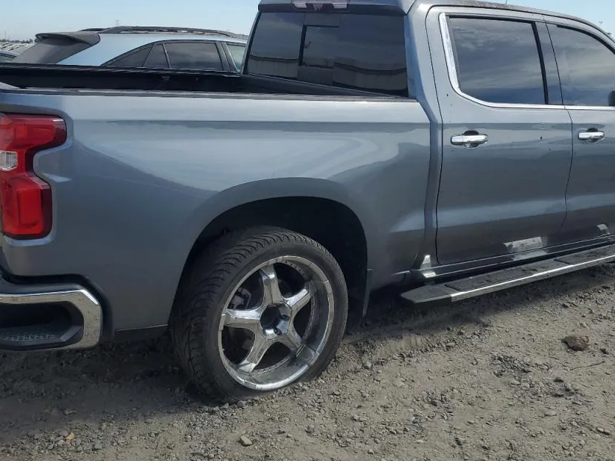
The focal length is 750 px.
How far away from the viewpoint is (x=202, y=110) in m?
3.06

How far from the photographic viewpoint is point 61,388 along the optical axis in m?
3.63

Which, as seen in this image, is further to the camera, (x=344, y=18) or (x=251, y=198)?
(x=344, y=18)

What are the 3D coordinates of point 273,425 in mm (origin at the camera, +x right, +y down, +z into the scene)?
(-144, 851, 3326)

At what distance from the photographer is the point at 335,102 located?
3462 millimetres

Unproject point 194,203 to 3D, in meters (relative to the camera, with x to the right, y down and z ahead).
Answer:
(-0.45, -0.11, 3.04)

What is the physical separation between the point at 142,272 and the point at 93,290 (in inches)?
7.8

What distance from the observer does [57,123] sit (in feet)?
9.02

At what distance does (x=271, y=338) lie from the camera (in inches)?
138

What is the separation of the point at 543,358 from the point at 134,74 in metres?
3.04

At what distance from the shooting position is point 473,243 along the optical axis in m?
4.13

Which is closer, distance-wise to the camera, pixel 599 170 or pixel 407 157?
pixel 407 157

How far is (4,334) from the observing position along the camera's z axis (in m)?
2.92

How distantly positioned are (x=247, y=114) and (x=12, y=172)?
948 mm

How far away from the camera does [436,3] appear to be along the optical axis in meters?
3.94

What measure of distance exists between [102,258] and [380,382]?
1553 mm

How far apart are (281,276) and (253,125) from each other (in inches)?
32.5

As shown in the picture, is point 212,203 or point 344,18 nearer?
point 212,203

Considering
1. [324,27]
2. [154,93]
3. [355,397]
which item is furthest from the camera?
[324,27]

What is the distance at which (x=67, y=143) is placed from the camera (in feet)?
9.03

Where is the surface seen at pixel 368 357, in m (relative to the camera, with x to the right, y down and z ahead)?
(0.33, 0.68, 4.02)

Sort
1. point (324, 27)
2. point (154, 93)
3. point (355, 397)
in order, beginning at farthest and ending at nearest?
1. point (324, 27)
2. point (355, 397)
3. point (154, 93)

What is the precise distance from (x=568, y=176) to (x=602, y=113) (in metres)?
0.56
